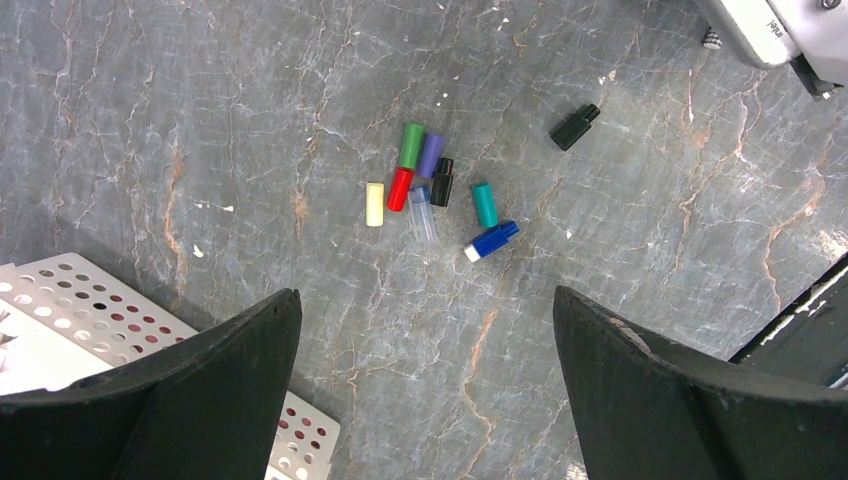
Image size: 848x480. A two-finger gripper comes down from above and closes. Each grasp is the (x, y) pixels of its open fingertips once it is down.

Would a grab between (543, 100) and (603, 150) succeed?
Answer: Yes

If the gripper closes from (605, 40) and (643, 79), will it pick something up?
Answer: No

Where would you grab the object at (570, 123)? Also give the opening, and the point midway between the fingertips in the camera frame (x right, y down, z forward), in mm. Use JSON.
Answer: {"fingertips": [[555, 107], [593, 143]], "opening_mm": 35, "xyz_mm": [97, -78, 291]}

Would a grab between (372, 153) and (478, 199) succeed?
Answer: No

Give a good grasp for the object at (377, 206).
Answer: [[363, 166], [456, 212]]

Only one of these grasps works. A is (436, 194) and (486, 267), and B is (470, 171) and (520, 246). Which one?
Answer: B

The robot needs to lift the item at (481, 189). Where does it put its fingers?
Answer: [[467, 268], [497, 170]]

